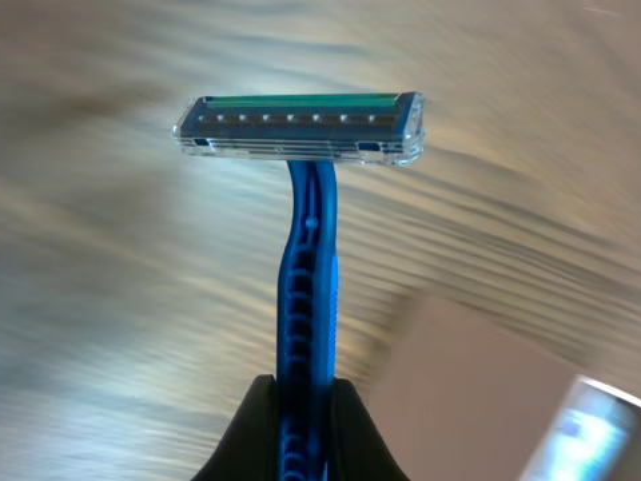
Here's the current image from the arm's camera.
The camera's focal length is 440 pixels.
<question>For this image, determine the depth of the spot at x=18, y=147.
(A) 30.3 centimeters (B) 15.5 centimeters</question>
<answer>(B)</answer>
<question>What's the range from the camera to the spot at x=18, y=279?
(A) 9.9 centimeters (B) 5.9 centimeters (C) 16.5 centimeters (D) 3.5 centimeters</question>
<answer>(C)</answer>
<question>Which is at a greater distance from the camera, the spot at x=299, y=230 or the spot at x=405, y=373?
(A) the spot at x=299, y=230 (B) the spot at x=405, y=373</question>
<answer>(B)</answer>
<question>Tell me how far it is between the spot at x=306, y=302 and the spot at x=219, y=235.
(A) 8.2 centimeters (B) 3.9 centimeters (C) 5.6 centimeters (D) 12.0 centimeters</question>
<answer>(D)</answer>
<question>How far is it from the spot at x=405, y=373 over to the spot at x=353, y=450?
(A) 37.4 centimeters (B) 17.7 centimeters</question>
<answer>(B)</answer>
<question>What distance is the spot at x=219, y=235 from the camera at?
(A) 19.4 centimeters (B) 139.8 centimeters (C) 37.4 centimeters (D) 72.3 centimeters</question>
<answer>(A)</answer>
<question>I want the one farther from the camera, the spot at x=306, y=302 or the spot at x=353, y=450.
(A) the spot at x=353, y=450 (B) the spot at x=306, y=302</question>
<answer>(B)</answer>
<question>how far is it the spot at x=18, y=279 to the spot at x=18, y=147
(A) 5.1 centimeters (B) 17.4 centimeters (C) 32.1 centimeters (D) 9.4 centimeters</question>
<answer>(A)</answer>
